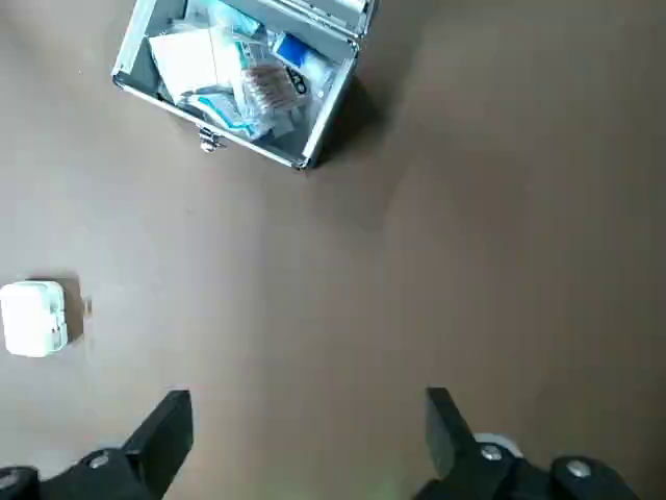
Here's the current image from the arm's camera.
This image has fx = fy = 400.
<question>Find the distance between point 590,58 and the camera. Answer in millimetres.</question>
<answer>About 565 mm from the camera.</answer>
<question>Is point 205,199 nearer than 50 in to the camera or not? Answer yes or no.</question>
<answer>Yes.</answer>
